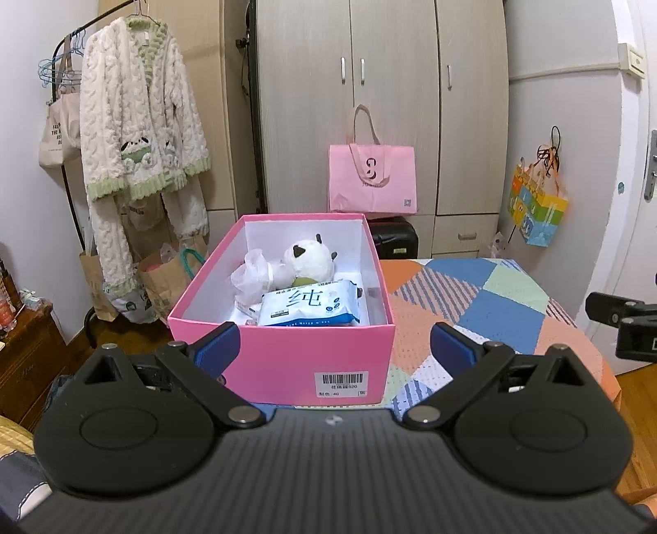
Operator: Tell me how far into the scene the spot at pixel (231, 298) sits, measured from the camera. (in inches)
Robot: ~16.8 inches
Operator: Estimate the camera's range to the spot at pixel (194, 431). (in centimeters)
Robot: ~5.1 centimeters
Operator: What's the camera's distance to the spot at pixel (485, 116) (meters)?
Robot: ~1.078 meters
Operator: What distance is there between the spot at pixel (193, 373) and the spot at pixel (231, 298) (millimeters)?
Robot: ~366 millimeters
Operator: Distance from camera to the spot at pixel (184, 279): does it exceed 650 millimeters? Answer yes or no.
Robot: yes
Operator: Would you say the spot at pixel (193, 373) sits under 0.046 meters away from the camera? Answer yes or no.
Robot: no
